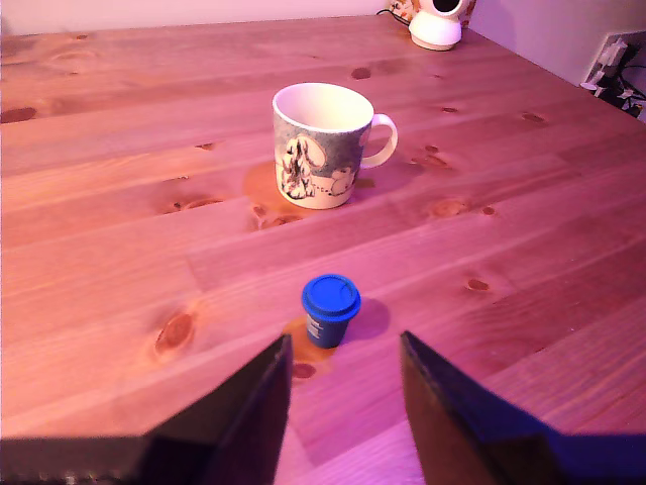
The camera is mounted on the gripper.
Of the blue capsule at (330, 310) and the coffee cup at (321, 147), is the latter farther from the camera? yes
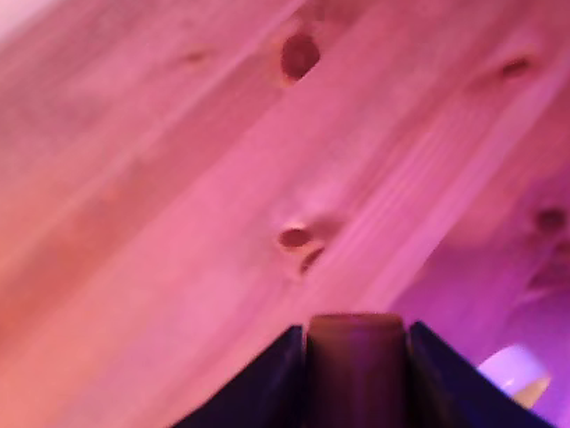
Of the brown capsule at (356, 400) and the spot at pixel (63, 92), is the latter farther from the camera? yes
